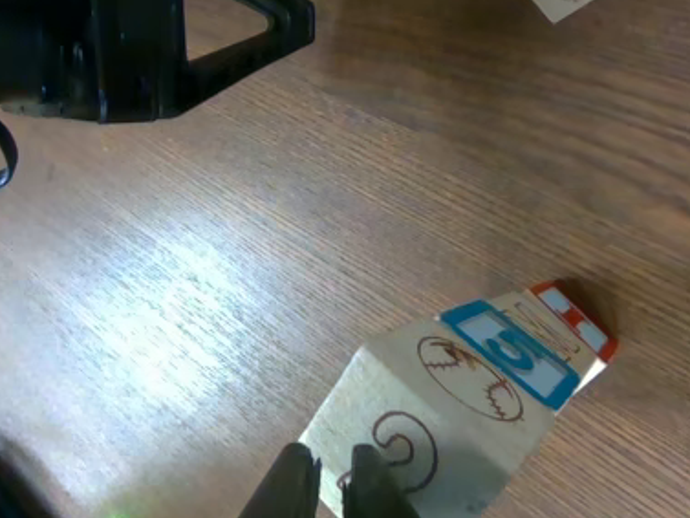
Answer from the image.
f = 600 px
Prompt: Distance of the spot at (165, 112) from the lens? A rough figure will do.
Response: 0.18 m.

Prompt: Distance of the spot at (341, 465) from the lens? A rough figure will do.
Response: 0.10 m.

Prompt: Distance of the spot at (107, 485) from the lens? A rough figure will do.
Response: 0.33 m.

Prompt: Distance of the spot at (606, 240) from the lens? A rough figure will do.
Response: 0.19 m.

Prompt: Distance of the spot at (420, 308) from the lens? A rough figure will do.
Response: 0.22 m.

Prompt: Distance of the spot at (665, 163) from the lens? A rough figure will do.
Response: 0.18 m.

